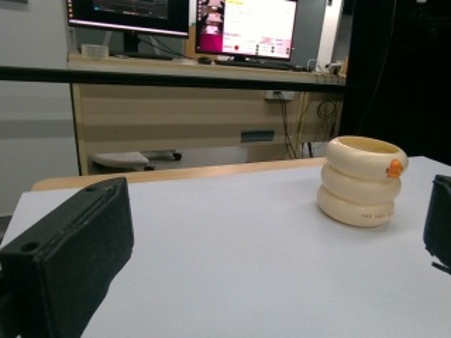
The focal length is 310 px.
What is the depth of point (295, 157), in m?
1.909
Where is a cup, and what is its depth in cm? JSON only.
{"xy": [361, 180], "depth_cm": 37.2}
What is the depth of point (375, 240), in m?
0.369
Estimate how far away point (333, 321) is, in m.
0.246
